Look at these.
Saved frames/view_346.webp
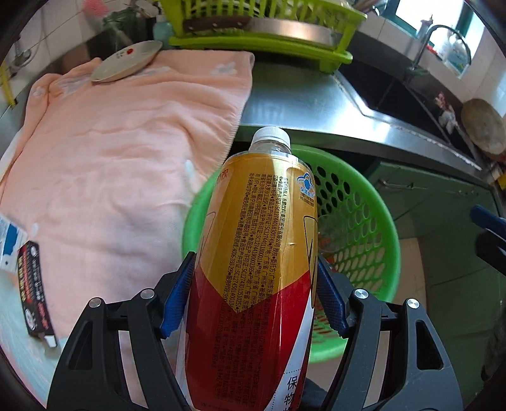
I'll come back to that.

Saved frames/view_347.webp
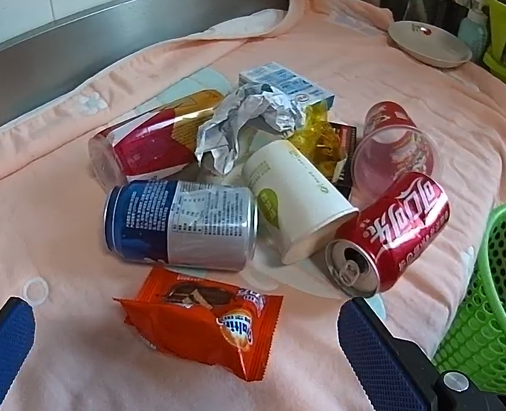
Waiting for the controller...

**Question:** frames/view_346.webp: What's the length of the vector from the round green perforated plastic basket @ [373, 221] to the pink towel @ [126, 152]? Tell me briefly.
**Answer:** Around 339 millimetres.

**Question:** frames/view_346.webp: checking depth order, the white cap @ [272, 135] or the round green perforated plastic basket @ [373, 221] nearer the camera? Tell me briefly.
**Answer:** Looks like the white cap.

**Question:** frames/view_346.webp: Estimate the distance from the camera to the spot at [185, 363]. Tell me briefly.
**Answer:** 62 millimetres or so.

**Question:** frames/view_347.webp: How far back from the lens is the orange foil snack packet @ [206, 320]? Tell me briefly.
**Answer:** It's about 225 millimetres away.

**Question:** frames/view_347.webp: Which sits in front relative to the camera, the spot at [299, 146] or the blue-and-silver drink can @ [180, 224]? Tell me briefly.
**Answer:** The blue-and-silver drink can @ [180, 224] is nearer the lens.

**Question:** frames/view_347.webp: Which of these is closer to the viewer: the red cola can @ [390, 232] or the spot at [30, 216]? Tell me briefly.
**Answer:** The red cola can @ [390, 232] is nearer.

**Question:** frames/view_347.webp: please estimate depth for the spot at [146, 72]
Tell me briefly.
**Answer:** Close to 496 millimetres.

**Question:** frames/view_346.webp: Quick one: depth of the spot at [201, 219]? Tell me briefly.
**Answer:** Maybe 203 millimetres.

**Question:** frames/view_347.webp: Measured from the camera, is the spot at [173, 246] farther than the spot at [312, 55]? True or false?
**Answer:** false

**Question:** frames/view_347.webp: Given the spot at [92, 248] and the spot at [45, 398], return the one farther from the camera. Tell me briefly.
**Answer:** That would be the spot at [92, 248].

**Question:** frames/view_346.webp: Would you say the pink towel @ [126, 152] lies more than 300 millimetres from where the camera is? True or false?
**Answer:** false

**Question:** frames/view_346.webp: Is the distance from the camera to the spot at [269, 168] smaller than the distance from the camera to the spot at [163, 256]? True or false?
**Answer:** true

